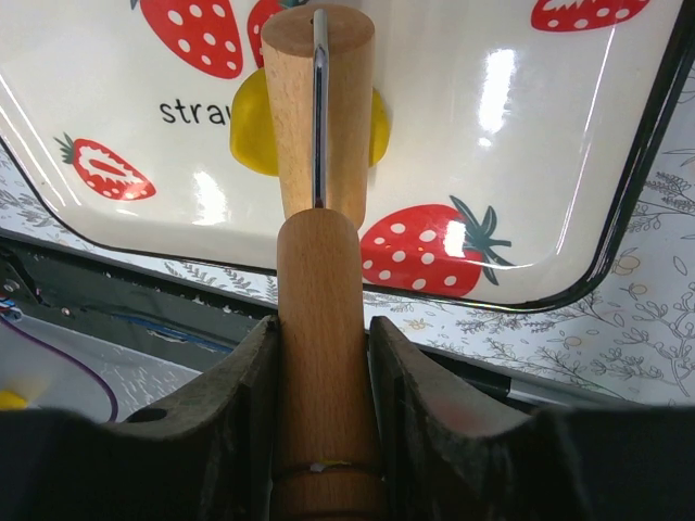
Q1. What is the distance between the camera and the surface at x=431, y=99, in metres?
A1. 0.204 metres

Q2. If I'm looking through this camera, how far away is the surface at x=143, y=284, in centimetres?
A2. 38.9 centimetres

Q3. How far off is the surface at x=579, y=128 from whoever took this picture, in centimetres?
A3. 19.3 centimetres

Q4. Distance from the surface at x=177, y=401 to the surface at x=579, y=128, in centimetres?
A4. 18.4 centimetres

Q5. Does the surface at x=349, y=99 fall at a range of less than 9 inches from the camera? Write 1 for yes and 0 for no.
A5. 1

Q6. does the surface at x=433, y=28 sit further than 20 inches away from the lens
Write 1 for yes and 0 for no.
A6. 0

